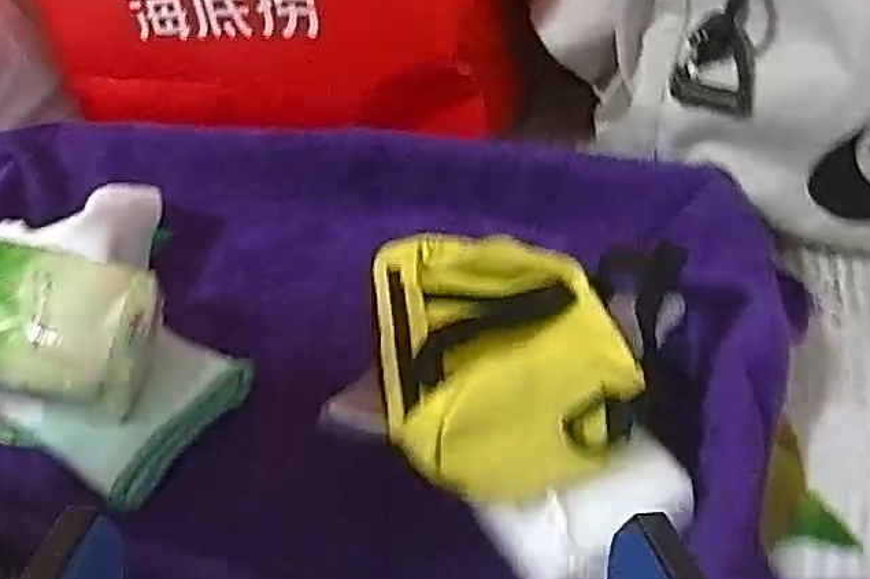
Input: To end up at the yellow-black pouch @ 511,383, should the purple cloth @ 282,544 be nudged left or right?
A. right
B. left
Output: A.
Input: I need to know whether the yellow-black pouch @ 511,383 is narrow enough for fingers that open to 5.4cm. Is it?
A. No
B. Yes
Output: A.
Input: If you start at the yellow-black pouch @ 511,383 and move toward the purple cloth @ 282,544 in the picture, do you go down or up?
A. up
B. down
Output: B.
